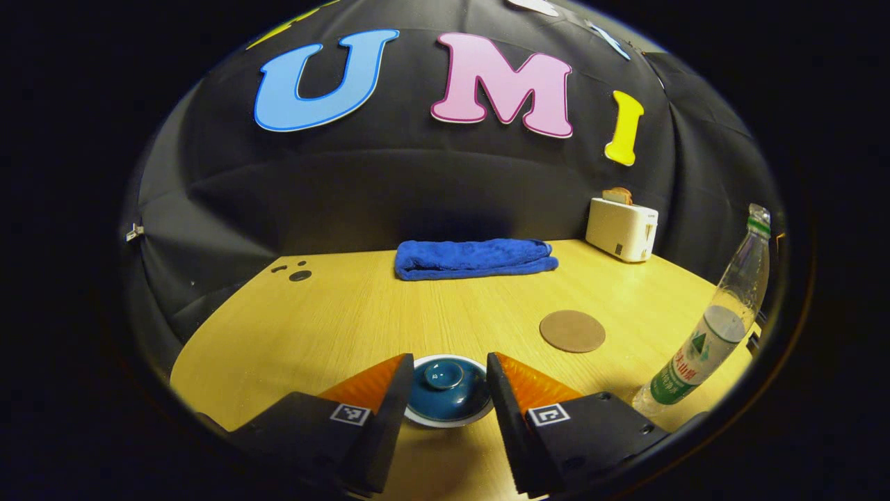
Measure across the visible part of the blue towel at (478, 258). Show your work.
Actual size ≈ 33.9 cm
Edge pixels: (395, 261), (552, 257)
Size in pixels = √((552 − 395)² + (261 − 257)²) = 157 px
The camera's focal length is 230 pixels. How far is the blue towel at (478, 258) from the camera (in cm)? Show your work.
Distance from the camera = focal length × actual size / size in pixels = 230 × 33.9 / 157 = 49.7 cm
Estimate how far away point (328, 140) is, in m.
0.359
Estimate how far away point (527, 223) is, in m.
0.583
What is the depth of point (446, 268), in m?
0.446
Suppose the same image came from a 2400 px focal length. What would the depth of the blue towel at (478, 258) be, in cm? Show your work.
Distance from the camera = focal length × actual size / size in pixels = 2400 × 33.9 / 157 = 518.2 cm
